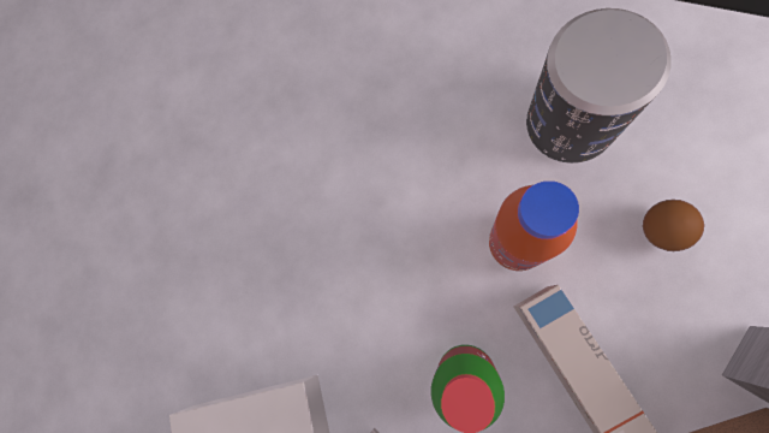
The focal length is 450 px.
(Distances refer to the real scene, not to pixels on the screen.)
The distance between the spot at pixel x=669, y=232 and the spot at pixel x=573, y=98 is 13.1 centimeters.
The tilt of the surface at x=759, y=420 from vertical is 0°.
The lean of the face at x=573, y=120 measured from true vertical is 0°.
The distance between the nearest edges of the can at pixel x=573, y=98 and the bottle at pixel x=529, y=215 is 5.2 centimeters.
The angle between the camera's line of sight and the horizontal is 76°.
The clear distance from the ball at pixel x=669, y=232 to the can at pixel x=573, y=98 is 5.7 centimeters.
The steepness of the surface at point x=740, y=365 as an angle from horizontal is 90°.
